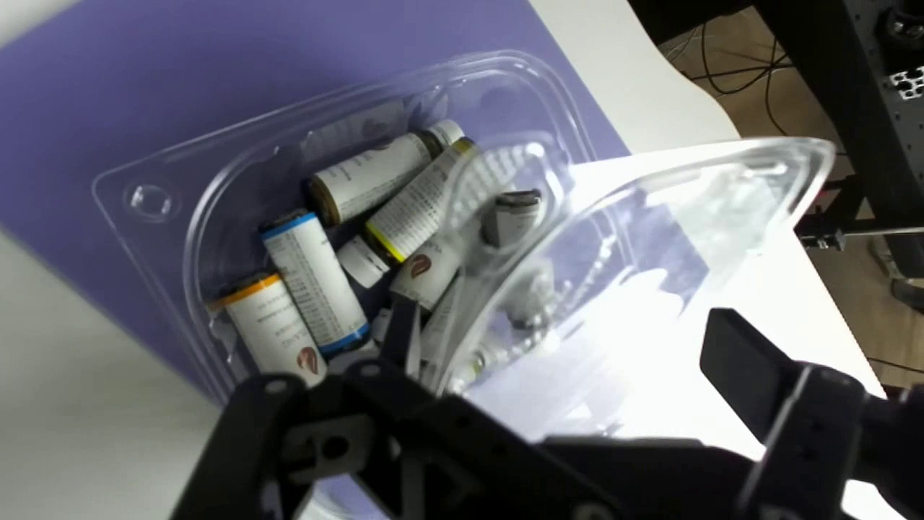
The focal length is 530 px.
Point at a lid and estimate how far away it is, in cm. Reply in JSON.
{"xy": [364, 266], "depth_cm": 22.8}
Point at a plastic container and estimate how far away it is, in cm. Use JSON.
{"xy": [184, 201], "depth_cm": 21.7}
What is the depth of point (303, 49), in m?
0.24
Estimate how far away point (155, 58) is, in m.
0.21
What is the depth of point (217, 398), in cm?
22.0
